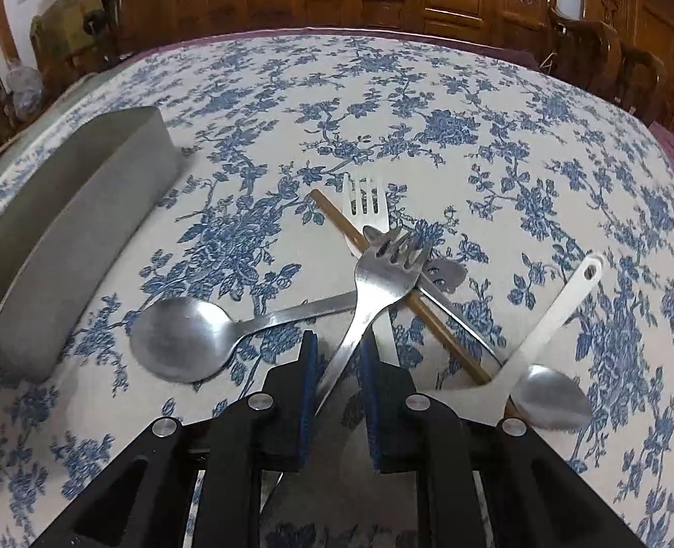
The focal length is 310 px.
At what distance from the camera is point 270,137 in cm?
23.0

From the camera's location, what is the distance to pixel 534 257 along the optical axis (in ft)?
0.51

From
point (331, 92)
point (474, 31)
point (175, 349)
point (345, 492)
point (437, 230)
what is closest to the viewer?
point (345, 492)

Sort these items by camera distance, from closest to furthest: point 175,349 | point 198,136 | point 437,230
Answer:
1. point 175,349
2. point 437,230
3. point 198,136

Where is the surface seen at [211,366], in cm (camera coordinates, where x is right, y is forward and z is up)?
(-5.7, 13.0, -4.2)

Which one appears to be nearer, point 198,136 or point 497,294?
point 497,294

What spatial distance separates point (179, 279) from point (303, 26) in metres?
1.20

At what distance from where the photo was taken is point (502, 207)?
17.6 cm

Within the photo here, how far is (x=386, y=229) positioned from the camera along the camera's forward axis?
0.17m

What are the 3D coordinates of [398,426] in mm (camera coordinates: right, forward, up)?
(16, 73, -39)

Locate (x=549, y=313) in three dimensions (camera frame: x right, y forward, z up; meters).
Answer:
(0.109, 0.133, -0.021)

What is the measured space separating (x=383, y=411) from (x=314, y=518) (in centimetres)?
6.3

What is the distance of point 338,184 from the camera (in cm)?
19.1

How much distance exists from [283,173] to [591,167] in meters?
0.27

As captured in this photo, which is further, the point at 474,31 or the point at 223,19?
the point at 223,19

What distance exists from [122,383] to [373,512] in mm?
131

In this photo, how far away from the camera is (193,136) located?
24.4 cm

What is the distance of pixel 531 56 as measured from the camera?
0.68 metres

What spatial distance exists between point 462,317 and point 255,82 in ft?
1.09

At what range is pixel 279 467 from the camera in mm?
65

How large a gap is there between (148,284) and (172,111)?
24.2 centimetres

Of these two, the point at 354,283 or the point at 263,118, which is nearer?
the point at 354,283

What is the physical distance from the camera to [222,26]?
3.210 feet
